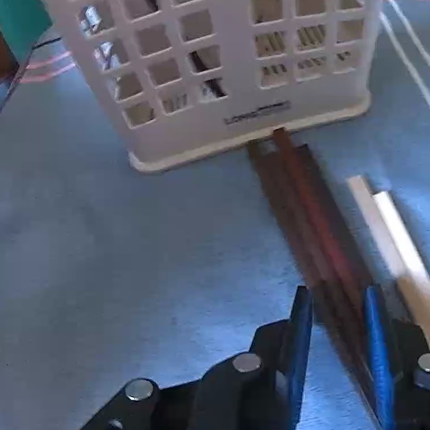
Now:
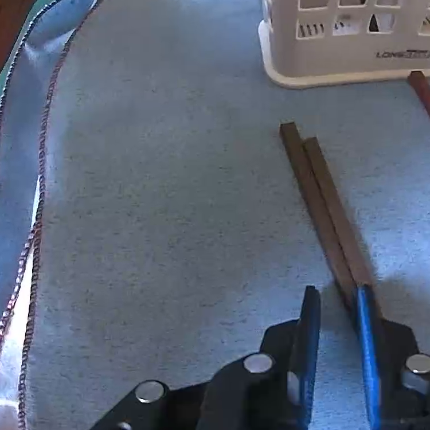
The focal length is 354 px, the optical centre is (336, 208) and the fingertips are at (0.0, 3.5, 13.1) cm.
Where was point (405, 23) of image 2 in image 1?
[238, 82]
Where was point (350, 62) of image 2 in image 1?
[203, 135]
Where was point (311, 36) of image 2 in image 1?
[145, 122]
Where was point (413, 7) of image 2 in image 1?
[238, 63]
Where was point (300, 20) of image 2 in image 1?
[126, 110]
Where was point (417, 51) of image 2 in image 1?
[271, 106]
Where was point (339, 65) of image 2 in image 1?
[192, 140]
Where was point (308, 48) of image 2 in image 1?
[150, 133]
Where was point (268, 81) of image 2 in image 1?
[130, 170]
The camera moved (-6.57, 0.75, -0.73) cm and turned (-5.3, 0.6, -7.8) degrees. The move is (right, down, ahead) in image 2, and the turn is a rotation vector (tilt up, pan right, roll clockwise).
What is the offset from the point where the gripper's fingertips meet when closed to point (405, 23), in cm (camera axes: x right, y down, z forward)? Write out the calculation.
In image 1: (238, 82)
Lens distortion: too large to triangulate
Depth by eye ≈ 12.9 cm
Right of the camera ≈ 2.8 cm
Down from the camera ≈ -7.6 cm
Offset = (right, down, depth) - fingertips = (2.8, -7.6, 12.9) - (0.0, 3.5, 13.1) = (2.8, -11.1, -0.2) cm
Between the fingers? no
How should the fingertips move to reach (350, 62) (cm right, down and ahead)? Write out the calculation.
In image 1: (203, 135)
Lens distortion: too large to triangulate
Depth by eye ≈ 14.2 cm
Right of the camera ≈ 0.6 cm
Down from the camera ≈ -6.2 cm
Offset = (right, down, depth) - fingertips = (0.6, -6.2, 14.2) - (0.0, 3.5, 13.1) = (0.6, -9.7, 1.1) cm
Between the fingers? no
